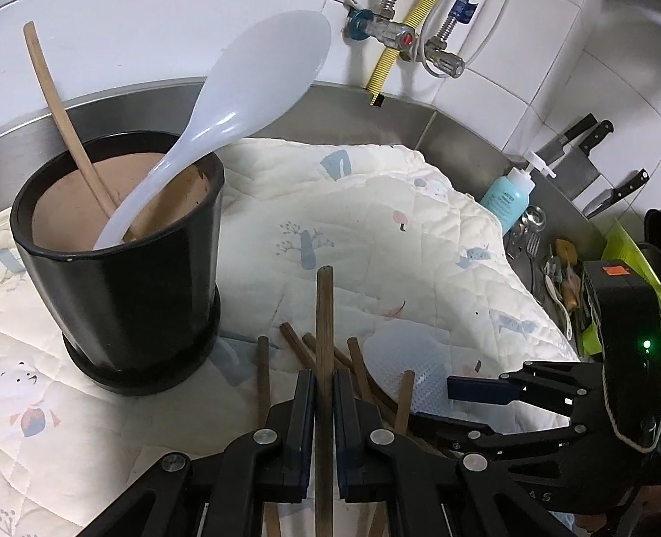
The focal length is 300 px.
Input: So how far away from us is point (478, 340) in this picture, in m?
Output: 0.261 m
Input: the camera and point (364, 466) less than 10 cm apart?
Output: Yes
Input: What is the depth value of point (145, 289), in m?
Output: 0.097 m
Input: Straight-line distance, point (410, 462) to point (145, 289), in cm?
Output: 10.5 cm
